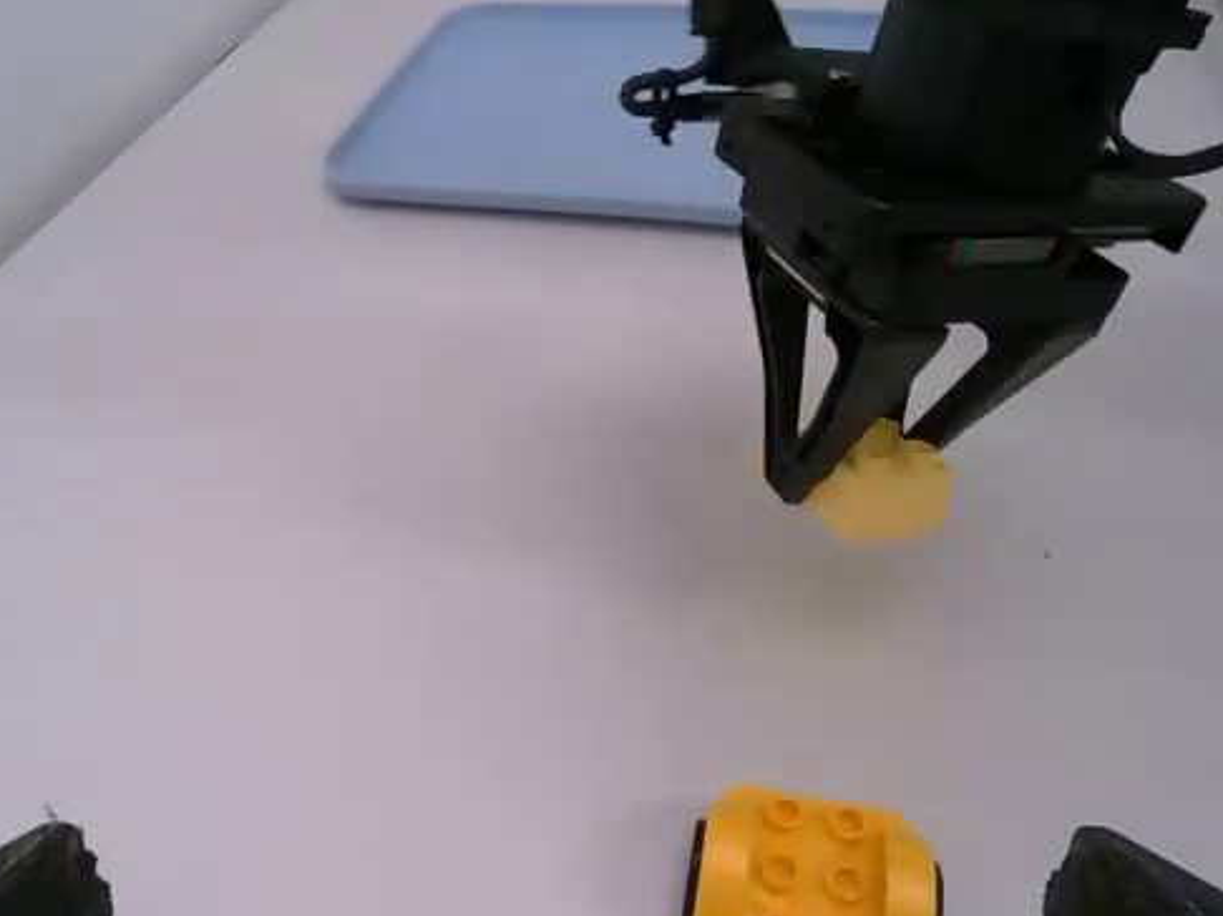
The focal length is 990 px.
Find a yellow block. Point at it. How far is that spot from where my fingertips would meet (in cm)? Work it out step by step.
Where the fingertips would meet: pixel (567, 884), depth: about 9.5 cm
Yellow block: pixel (884, 494), depth: about 27.5 cm
Forward = object depth - fingertip depth = 27.5 - 9.5 = 18.0 cm
Right of the fingertips: about 9.0 cm
Down from the fingertips: about -4.4 cm
Straight-line distance = sqrt(forward^2 + right^2 + down^2) = sqrt(18.0^2 + 9.0^2 + (-4.4)^2) = 20.6 cm
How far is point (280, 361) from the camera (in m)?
0.432
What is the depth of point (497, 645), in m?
0.321
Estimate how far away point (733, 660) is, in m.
0.313
